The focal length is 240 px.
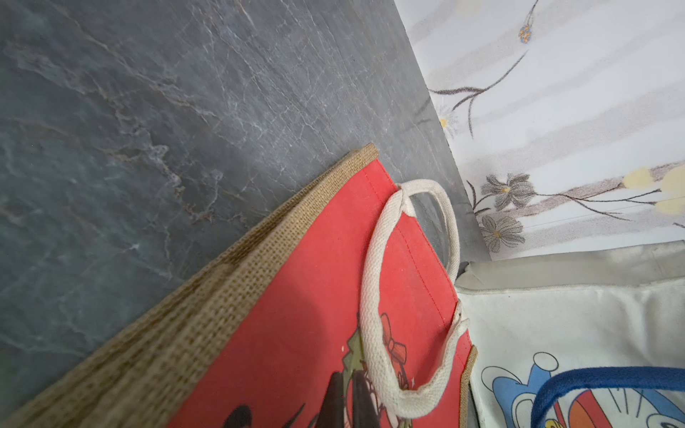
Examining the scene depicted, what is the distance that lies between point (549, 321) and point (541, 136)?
331mm

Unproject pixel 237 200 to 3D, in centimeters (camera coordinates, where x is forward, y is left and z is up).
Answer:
(11.7, 5.4, 0.5)

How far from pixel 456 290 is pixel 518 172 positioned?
1.027 feet

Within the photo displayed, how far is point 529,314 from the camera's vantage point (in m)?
0.268

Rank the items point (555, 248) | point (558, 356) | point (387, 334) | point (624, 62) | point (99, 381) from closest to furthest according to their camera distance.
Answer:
point (99, 381) → point (387, 334) → point (558, 356) → point (624, 62) → point (555, 248)

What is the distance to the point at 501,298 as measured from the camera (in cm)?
27.9

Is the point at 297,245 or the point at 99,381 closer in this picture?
the point at 99,381

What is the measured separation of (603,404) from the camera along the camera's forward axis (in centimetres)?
23.8

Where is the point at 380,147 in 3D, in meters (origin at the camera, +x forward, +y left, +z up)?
(0.236, -0.032, 0.059)

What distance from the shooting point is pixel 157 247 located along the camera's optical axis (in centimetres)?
9.0

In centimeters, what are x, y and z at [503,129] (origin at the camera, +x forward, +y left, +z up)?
(45.7, -29.6, 14.6)

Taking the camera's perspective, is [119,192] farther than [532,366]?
No

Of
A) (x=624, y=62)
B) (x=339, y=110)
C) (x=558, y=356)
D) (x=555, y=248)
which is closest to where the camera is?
(x=339, y=110)

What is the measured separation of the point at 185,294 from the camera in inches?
3.67

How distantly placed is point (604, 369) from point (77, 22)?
0.437 metres

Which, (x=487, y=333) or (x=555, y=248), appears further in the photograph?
(x=555, y=248)

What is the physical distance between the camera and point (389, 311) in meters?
0.178

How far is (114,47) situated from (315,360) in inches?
5.94

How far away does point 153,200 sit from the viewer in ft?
0.301

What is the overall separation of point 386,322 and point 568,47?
493 millimetres

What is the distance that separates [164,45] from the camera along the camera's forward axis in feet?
0.338

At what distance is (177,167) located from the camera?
100 millimetres

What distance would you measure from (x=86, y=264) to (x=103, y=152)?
3.6 cm
